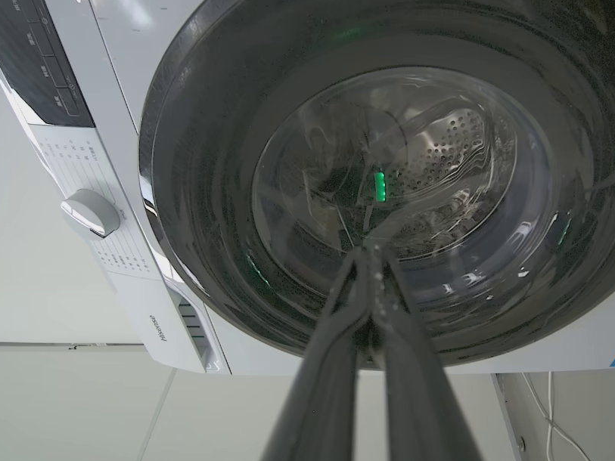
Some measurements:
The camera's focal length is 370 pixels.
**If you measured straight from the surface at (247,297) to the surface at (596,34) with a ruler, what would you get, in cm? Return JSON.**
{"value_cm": 39.3}

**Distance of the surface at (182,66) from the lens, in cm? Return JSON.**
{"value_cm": 29.3}

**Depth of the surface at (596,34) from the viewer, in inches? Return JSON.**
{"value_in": 9.1}

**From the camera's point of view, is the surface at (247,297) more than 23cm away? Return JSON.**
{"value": true}

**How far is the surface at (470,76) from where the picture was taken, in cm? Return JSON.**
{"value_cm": 27.0}

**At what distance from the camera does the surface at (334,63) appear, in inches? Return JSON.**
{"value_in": 10.7}

